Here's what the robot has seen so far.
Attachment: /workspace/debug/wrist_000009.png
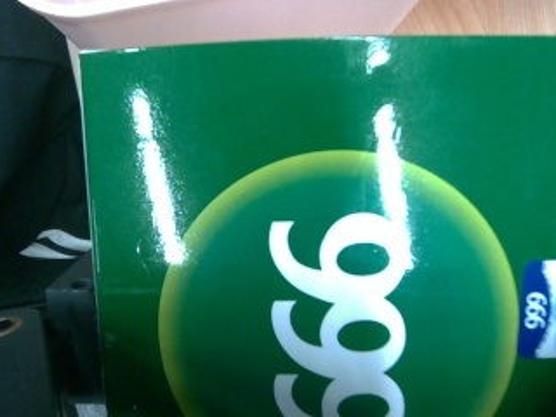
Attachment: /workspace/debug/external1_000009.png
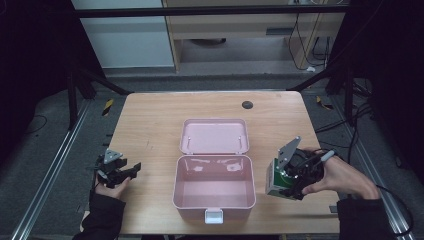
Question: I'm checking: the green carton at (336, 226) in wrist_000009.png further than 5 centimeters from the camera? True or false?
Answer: True

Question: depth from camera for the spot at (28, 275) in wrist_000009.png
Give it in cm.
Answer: 37.9

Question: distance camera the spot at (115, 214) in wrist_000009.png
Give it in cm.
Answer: 6.2

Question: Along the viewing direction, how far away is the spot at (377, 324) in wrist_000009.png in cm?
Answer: 6.4

